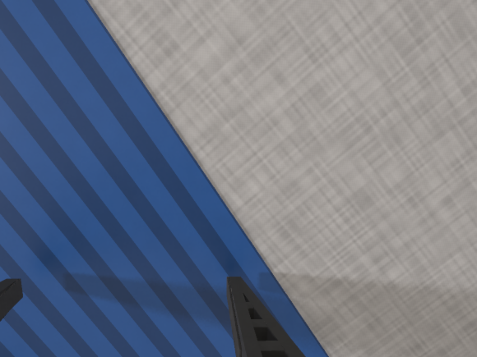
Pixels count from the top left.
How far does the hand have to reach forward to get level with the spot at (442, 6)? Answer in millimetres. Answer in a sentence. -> The approach-axis offset between the TCP and the spot at (442, 6) is 7 millimetres.
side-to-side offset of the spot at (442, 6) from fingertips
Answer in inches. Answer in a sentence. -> The side offset from the fingertips to the spot at (442, 6) works out to 3.9 inches right.
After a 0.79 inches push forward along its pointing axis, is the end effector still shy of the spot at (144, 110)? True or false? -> False
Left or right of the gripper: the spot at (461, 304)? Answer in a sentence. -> With respect to the fingers, the spot at (461, 304) is located on the right.
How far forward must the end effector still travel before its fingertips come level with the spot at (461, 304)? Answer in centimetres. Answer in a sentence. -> The approach depth from the fingertips to the spot at (461, 304) is about 0.5 centimetres.
